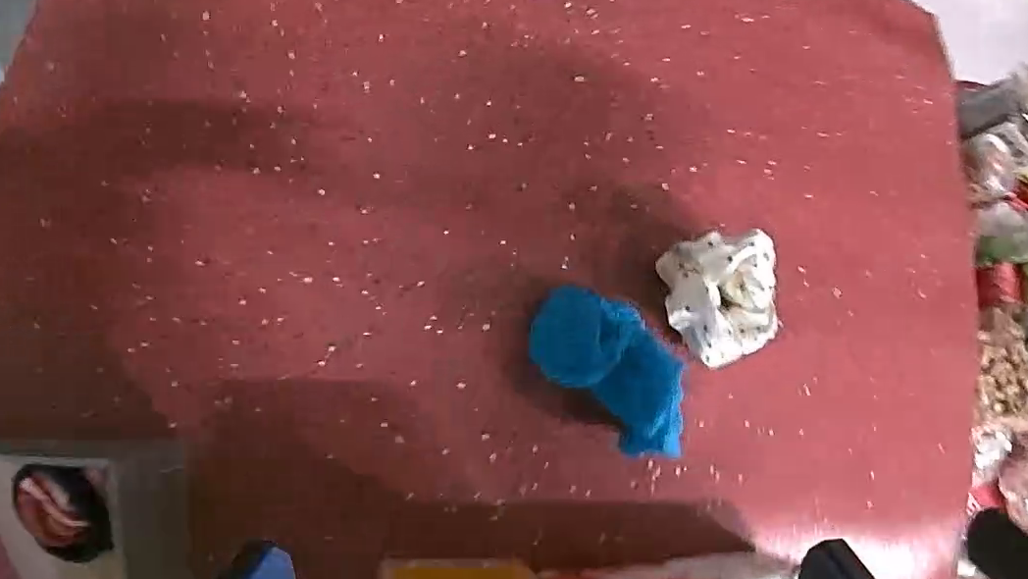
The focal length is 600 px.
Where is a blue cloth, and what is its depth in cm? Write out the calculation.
Pixel: (595, 344)
Edge pixels: (546, 299), (681, 431)
Size in the image = √((681 - 546)² + (431 - 299)²) = 189 px
True size ≈ 9.2 cm
Depth = focal length · true size / size in the image = 600 · 9.2 / 189 = 29.2 cm
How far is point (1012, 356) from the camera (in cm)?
59.3
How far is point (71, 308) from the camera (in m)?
0.254
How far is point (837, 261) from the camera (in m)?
0.379
